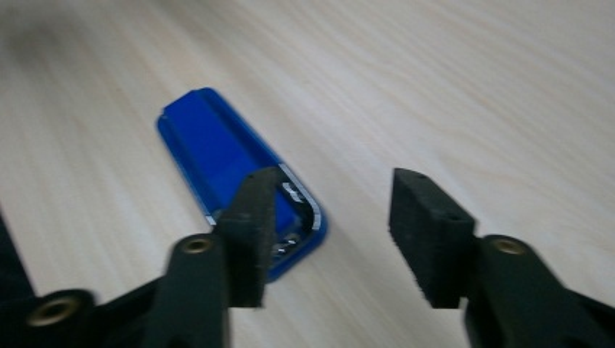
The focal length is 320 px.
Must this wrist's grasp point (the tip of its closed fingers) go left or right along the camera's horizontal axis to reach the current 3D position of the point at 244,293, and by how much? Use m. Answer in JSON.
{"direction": "left", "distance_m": 0.024}

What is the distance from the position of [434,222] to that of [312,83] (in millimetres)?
174

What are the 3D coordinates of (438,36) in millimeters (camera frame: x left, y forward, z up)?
(-99, 237, 103)

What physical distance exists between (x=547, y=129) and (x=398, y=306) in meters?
0.150

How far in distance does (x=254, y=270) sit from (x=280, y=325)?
111mm

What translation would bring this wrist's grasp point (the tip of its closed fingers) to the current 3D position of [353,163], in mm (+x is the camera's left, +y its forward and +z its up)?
(-21, 90, 13)

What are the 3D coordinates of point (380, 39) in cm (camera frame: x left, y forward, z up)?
(-5.6, 23.9, 10.2)

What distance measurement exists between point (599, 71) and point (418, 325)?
0.701ft

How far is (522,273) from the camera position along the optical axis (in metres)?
0.060

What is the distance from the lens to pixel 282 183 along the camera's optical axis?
0.187 meters

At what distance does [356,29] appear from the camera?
24.4 cm

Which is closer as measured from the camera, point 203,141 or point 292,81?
point 203,141

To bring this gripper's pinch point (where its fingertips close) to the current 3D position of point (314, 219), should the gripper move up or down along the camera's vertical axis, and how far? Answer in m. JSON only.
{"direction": "down", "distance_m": 0.020}

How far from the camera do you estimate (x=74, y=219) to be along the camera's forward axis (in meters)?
0.201

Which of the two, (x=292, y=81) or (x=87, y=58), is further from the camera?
(x=87, y=58)

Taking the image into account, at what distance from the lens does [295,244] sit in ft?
0.573

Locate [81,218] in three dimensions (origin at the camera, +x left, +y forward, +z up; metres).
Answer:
(0.145, 0.201, -0.029)

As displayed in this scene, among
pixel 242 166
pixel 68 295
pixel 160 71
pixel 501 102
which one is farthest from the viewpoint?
pixel 160 71

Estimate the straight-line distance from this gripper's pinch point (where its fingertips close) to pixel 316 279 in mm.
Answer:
84

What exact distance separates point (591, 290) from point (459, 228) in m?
0.158

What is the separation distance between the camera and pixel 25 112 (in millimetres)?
236

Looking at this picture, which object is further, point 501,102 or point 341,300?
point 501,102

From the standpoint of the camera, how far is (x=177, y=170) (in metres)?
0.209

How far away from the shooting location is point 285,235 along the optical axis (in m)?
0.175

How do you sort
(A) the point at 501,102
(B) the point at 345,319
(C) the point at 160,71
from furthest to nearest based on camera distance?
(C) the point at 160,71, (A) the point at 501,102, (B) the point at 345,319

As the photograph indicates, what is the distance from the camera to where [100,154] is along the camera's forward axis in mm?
218

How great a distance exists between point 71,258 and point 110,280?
31mm
